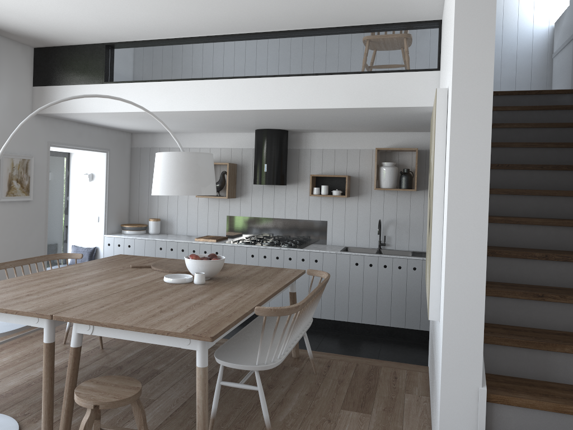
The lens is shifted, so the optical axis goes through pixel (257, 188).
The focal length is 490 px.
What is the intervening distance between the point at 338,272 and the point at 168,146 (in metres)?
2.95

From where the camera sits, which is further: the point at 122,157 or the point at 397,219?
the point at 122,157

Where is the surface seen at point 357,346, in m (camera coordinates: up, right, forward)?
(-1.61, 1.02, 5.04)

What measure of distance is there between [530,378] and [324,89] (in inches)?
105

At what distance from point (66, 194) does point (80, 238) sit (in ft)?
2.04

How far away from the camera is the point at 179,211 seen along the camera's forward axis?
267 inches

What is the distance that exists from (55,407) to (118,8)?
9.67 feet

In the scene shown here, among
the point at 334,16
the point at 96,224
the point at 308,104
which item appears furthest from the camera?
the point at 96,224

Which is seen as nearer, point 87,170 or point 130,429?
point 130,429

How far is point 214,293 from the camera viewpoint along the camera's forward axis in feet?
10.8

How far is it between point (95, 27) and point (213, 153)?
101 inches

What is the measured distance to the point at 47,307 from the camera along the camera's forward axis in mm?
2800

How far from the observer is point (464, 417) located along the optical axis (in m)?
2.27

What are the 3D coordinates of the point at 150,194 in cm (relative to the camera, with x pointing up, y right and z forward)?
(-9, -151, 693)

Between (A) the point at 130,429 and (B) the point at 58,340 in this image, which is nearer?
(A) the point at 130,429

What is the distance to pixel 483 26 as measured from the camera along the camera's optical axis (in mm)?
2246

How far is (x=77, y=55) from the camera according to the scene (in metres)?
5.04

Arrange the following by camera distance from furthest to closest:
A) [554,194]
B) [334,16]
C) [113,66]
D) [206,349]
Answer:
1. [113,66]
2. [334,16]
3. [554,194]
4. [206,349]

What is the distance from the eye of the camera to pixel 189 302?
3.03 meters

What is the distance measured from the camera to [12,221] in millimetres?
5017

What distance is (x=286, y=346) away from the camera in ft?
9.76

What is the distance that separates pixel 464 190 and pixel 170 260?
9.86 feet

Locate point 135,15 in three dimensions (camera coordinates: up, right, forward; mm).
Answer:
(1430, -1023, 4100)
